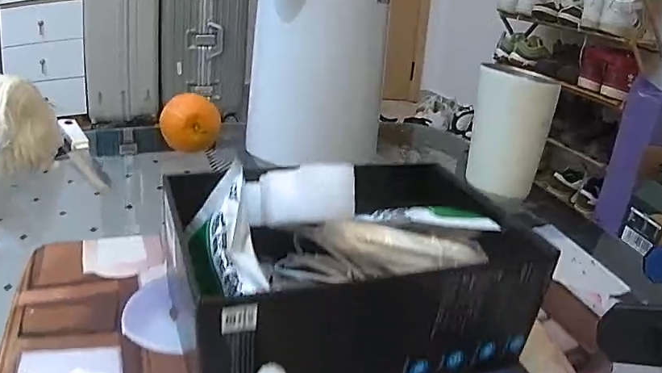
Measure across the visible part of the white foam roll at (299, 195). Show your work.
Actual size ≈ 2.3 cm
Endpoints: (298, 167), (301, 223)
Apparent size = √((301 - 298)² + (223 - 167)²) = 56 px
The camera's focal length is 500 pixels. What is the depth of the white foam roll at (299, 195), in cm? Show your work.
Distance from the camera = focal length × actual size / apparent size = 500 × 2.3 / 56 = 20.5 cm
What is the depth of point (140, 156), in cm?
50.4
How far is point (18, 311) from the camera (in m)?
0.263
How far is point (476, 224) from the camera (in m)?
0.249
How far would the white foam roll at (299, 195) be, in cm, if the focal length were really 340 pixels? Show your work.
Distance from the camera = focal length × actual size / apparent size = 340 × 2.3 / 56 = 14.0 cm
